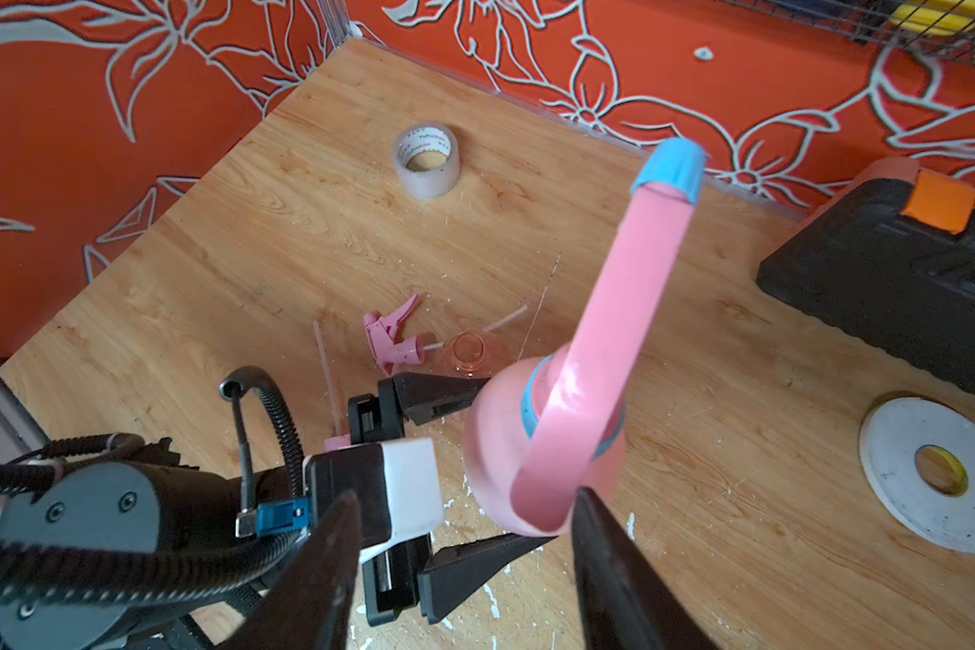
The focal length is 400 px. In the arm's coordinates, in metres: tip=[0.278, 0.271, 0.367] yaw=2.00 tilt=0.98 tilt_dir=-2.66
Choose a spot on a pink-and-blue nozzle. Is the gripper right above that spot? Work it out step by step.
Pink-and-blue nozzle: at (621, 316)
Spot straight below the gripper: (498, 522)
Gap right in the picture: about 0.037 m
Gap up in the picture: about 0.038 m
Picture right, in the arm's axes = (cos(yaw), sin(yaw)) = (cos(2.00), sin(2.00)) = (-0.416, 0.909)
Picture up, in the arm's axes = (-sin(yaw), cos(yaw)) = (-0.909, -0.416)
Move = gap right * picture right + gap up * picture up = 0.037 * (-0.416, 0.909) + 0.038 * (-0.909, -0.416) = (-0.050, 0.018) m
Target = tip + move = (0.278, 0.271) + (-0.050, 0.018) = (0.228, 0.289) m
Distance to move = sqrt((-0.050)^2 + 0.018^2) = 0.053 m
Lined up (within 0.02 m)? 0.053 >= 0.02, so no
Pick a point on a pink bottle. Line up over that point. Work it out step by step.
Pink bottle: at (483, 460)
Spot straight below the gripper: (498, 522)
Gap right in the picture: about -0.002 m
Gap up in the picture: about 0.022 m
Picture right, in the arm's axes = (cos(yaw), sin(yaw)) = (cos(2.00), sin(2.00)) = (-0.416, 0.909)
Picture up, in the arm's axes = (-sin(yaw), cos(yaw)) = (-0.909, -0.416)
Move = gap right * picture right + gap up * picture up = -0.002 * (-0.416, 0.909) + 0.022 * (-0.909, -0.416) = (-0.019, -0.011) m
Target = tip + move = (0.278, 0.271) + (-0.019, -0.011) = (0.259, 0.260) m
Distance to move = sqrt((-0.019)^2 + (-0.011)^2) = 0.022 m
Lined up already (within 0.02 m)? 0.022 >= 0.02, so no
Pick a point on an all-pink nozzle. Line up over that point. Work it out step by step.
All-pink nozzle: at (393, 339)
Spot straight below the gripper: (498, 522)
Gap right in the picture: about -0.118 m
Gap up in the picture: about 0.176 m
Picture right, in the arm's axes = (cos(yaw), sin(yaw)) = (cos(2.00), sin(2.00)) = (-0.416, 0.909)
Picture up, in the arm's axes = (-sin(yaw), cos(yaw)) = (-0.909, -0.416)
Move = gap right * picture right + gap up * picture up = -0.118 * (-0.416, 0.909) + 0.176 * (-0.909, -0.416) = (-0.111, -0.180) m
Target = tip + move = (0.278, 0.271) + (-0.111, -0.180) = (0.167, 0.091) m
Distance to move = sqrt((-0.111)^2 + (-0.180)^2) = 0.211 m
Lined up already (within 0.02 m)? 0.211 >= 0.02, so no
